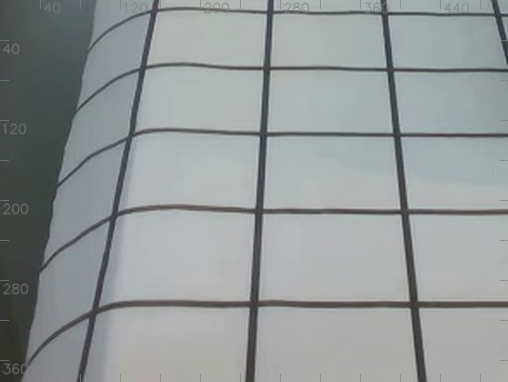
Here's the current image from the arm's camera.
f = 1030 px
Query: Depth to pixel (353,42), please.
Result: 436 millimetres
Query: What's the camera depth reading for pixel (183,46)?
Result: 437 millimetres
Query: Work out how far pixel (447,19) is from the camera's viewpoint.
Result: 448 millimetres
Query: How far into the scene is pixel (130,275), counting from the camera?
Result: 346 millimetres
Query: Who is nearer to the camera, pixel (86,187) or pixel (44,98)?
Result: pixel (86,187)
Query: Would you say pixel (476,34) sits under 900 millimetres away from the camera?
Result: yes
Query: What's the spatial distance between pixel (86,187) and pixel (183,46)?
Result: 84 millimetres
